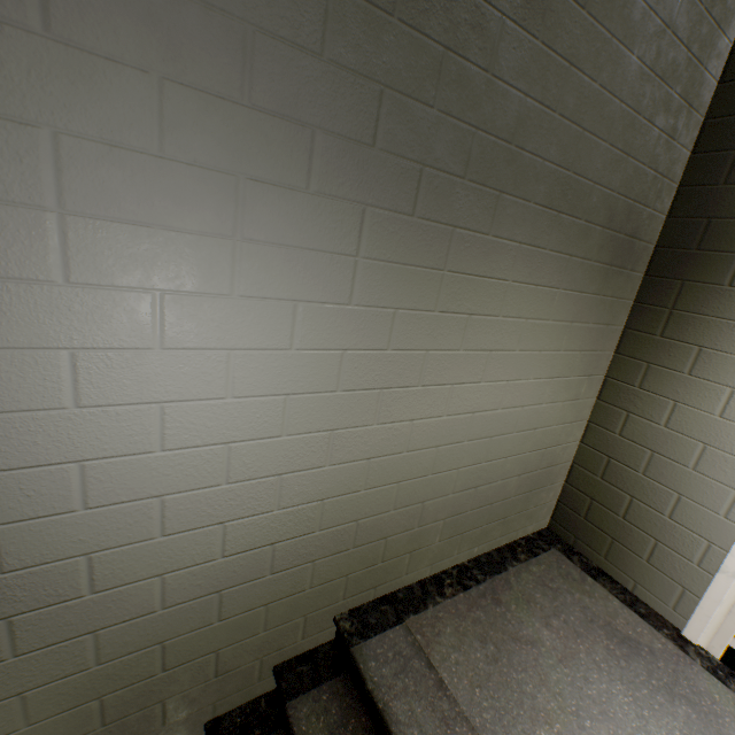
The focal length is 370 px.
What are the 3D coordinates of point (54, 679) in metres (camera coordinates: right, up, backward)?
(-1.05, -1.04, -1.23)

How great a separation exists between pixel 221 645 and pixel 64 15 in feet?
6.76

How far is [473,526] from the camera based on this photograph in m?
2.28

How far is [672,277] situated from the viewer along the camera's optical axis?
2.14 meters

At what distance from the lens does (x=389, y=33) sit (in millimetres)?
1063

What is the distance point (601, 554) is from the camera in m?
2.51

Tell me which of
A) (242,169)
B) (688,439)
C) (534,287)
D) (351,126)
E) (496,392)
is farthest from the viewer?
(688,439)

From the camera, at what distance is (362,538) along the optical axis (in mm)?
1780

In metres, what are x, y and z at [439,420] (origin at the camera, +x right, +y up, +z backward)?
(0.35, -0.26, -1.77)

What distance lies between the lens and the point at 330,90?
1.04 m

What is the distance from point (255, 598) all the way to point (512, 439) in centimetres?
156

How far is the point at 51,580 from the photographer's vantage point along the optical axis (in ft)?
3.66

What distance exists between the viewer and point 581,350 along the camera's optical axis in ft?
7.23

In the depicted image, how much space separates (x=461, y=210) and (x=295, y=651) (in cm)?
217

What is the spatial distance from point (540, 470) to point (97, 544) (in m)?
2.40

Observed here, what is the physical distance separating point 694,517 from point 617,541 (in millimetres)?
496

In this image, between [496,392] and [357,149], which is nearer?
[357,149]

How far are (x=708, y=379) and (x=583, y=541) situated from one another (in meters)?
1.35

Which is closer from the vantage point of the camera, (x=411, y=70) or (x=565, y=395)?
(x=411, y=70)

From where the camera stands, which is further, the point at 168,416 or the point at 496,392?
the point at 496,392

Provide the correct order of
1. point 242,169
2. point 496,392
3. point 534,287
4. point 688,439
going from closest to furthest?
1. point 242,169
2. point 534,287
3. point 496,392
4. point 688,439

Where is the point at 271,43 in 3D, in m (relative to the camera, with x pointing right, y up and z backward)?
(-0.24, 0.82, -0.93)

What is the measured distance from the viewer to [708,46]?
1.81 meters
